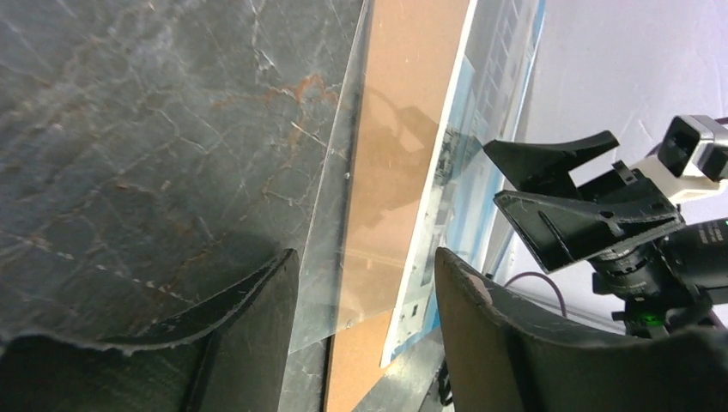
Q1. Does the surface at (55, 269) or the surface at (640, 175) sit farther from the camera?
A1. The surface at (640, 175)

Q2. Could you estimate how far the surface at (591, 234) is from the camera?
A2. 0.282 m

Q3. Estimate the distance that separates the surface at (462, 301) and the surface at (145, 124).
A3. 0.093 m

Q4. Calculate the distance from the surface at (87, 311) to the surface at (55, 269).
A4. 0.015 m

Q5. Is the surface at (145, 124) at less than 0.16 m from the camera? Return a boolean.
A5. True

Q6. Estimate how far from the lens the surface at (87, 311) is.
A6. 0.092 m

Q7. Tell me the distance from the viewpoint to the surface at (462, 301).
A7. 0.099 m

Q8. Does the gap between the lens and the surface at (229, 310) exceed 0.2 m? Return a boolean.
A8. False

